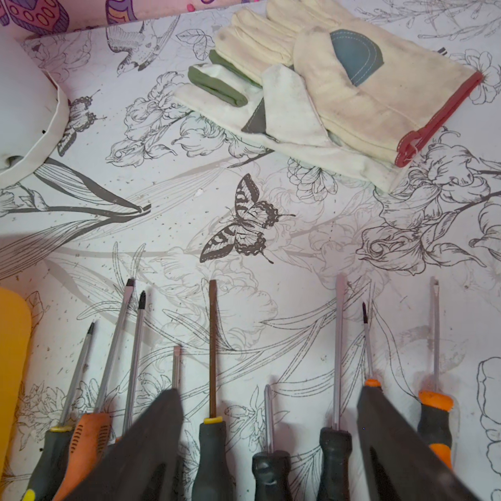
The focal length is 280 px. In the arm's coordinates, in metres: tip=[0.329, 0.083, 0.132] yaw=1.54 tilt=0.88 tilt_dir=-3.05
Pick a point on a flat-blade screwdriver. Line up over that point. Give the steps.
Flat-blade screwdriver: pixel (335, 439)
Where the gripper would land: (295, 391)
Error right in the image ≈ 0.025 m
Error up in the image ≈ -0.025 m
Image right, in the arm's axes = (cos(yaw), sin(yaw)) = (cos(1.54), sin(1.54)) = (0.031, 1.000)
Image up, in the arm's axes = (-sin(yaw), cos(yaw)) = (-1.000, 0.031)
Move = error right × image right + error up × image up = 0.025 × (0.031, 1.000) + (-0.025) × (-1.000, 0.031) = (0.026, 0.024) m
New position = tip + move = (0.329, 0.083) + (0.026, 0.024) = (0.355, 0.107) m
Length of the move = √(0.026² + 0.024²) = 0.035 m
Lined up to begin with (within 0.02 m)? 0.035 ≥ 0.02, so no
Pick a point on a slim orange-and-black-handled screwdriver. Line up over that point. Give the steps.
Slim orange-and-black-handled screwdriver: pixel (435, 402)
Where the gripper would land: (295, 391)
Error right in the image ≈ 0.090 m
Error up in the image ≈ -0.005 m
Image right, in the arm's axes = (cos(yaw), sin(yaw)) = (cos(1.54), sin(1.54)) = (0.031, 1.000)
Image up, in the arm's axes = (-sin(yaw), cos(yaw)) = (-1.000, 0.031)
Move = error right × image right + error up × image up = 0.090 × (0.031, 1.000) + (-0.005) × (-1.000, 0.031) = (0.008, 0.090) m
New position = tip + move = (0.329, 0.083) + (0.008, 0.090) = (0.337, 0.173) m
Length of the move = √(0.008² + 0.090²) = 0.090 m
Lined up to begin with (within 0.02 m)? 0.090 ≥ 0.02, so no
